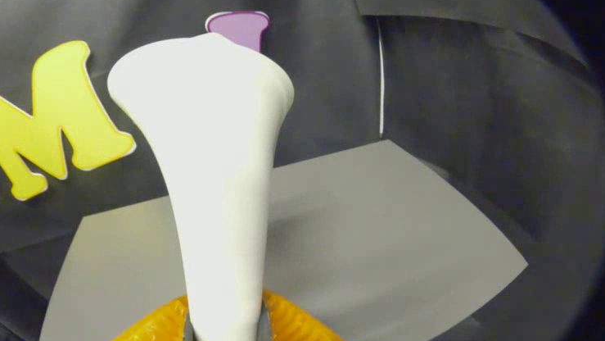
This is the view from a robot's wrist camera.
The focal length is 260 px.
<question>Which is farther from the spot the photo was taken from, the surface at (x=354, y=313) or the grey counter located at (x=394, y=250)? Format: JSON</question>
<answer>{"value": "grey counter located at (x=394, y=250)"}</answer>
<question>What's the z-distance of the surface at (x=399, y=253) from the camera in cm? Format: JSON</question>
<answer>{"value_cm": 22.0}</answer>
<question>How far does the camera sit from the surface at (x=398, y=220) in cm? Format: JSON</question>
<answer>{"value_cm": 26.1}</answer>
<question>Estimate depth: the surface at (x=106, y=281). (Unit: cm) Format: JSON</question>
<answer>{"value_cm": 19.6}</answer>
